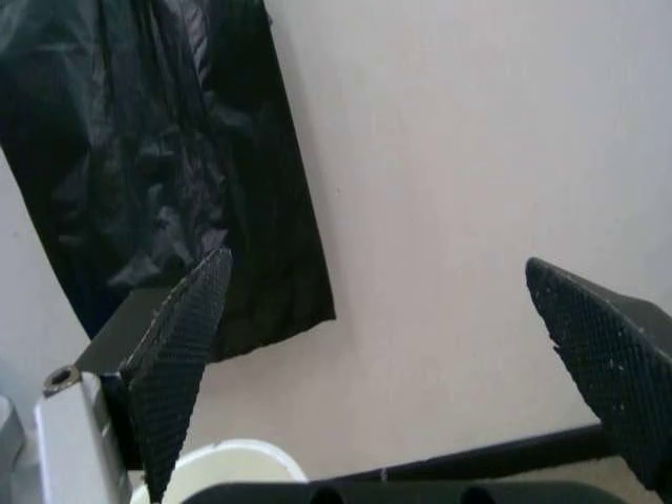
Checking the point at (403,333) against the point at (441,27), the one with less depth is the point at (441,27).
The estimated depth of the point at (503,123) from the camera is 473 mm.
The segment joining the point at (503,123) and the point at (266,144) has a length of 328 mm.
Taking depth into account, the point at (250,122) and the point at (403,333) are 338 mm apart.
Comparing the point at (250,122) with the point at (574,131), the nearer to the camera is the point at (250,122).
Along the camera's viewing axis, the point at (266,144) is 402 mm out.
